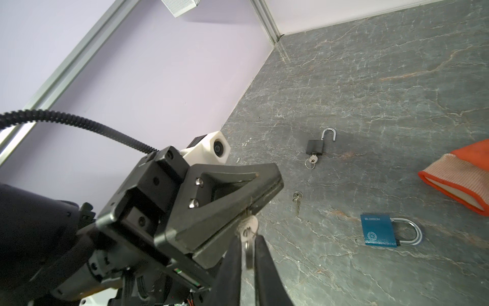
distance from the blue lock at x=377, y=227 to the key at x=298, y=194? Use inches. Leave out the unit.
5.1
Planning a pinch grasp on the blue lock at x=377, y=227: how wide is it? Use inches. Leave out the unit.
1.4
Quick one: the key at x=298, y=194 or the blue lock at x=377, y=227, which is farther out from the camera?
key
